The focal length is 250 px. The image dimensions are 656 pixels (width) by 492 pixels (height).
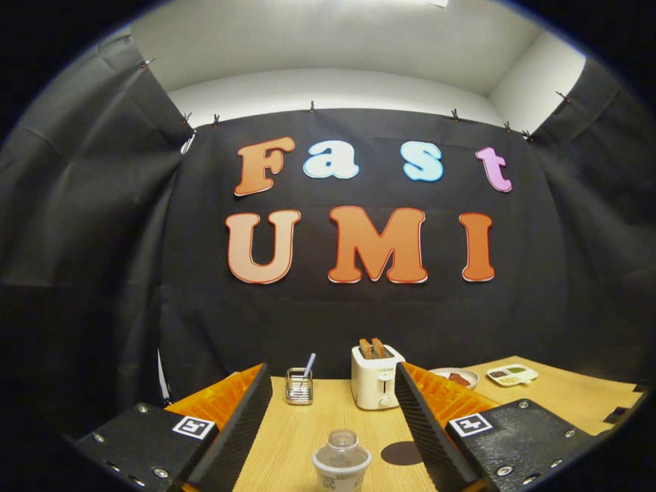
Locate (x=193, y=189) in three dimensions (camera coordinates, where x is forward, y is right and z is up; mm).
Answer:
(1005, -624, 313)

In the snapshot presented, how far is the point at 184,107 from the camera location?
5.207ft

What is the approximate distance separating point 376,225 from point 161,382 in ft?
3.725

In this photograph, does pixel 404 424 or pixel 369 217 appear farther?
pixel 369 217

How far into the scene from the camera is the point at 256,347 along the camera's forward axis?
780 millimetres

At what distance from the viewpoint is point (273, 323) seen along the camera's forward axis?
797 millimetres

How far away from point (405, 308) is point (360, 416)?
1.453 feet

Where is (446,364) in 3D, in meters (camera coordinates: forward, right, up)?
(0.727, 0.430, -0.487)

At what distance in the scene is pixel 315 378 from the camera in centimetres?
73.2

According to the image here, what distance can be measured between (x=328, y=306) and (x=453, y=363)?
0.535 metres

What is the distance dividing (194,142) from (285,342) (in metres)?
1.275

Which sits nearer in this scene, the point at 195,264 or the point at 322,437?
the point at 322,437

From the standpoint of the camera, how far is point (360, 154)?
996 mm

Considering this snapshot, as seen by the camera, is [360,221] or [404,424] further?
[360,221]

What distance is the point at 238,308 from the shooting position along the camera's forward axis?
2.702ft

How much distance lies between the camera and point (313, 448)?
312mm

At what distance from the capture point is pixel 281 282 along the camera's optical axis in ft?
2.735
